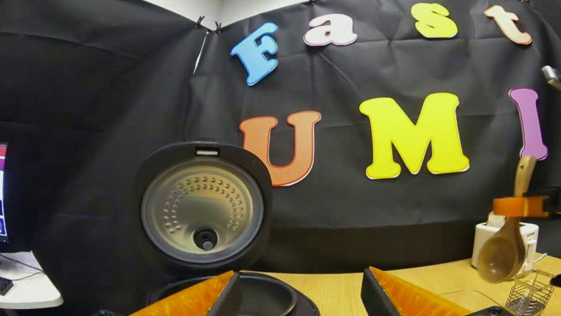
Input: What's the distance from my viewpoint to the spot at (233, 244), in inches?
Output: 14.8 in
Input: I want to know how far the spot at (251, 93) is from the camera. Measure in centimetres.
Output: 92.8 cm
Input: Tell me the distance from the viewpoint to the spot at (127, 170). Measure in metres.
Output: 0.784 m
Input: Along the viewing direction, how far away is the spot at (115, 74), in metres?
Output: 0.733 m
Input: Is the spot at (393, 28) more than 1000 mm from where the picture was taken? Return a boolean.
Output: False
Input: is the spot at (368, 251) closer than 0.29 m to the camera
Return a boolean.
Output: False
